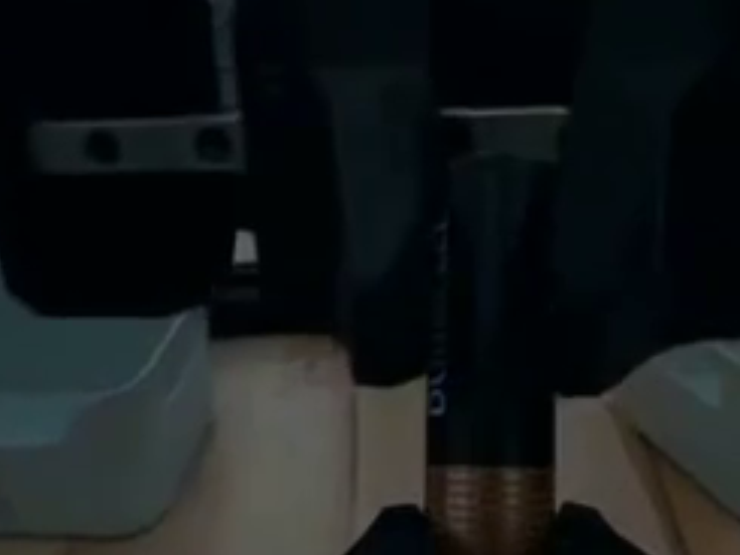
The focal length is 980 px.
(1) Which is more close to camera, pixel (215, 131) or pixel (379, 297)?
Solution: pixel (379, 297)
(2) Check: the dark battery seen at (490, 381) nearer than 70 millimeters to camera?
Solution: no
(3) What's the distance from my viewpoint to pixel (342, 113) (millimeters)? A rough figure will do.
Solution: approximately 124 millimeters
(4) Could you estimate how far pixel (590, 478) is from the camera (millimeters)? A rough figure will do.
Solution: approximately 466 millimeters
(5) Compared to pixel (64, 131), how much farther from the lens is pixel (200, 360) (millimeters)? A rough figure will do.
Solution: approximately 319 millimeters
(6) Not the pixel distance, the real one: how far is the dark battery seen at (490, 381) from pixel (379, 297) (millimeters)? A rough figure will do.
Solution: approximately 14 millimeters
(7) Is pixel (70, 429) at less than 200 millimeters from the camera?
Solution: no
